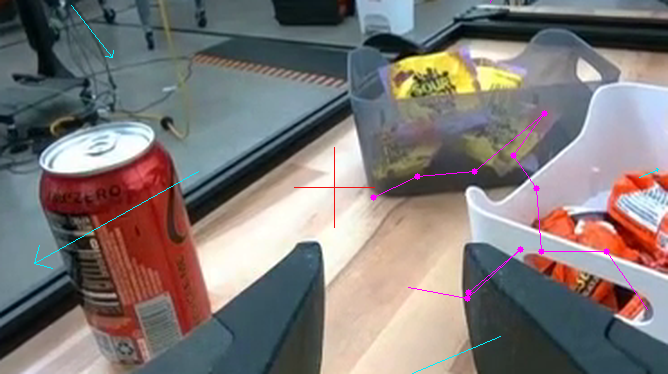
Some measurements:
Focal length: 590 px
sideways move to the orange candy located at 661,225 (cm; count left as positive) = -15
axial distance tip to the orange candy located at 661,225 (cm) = 17
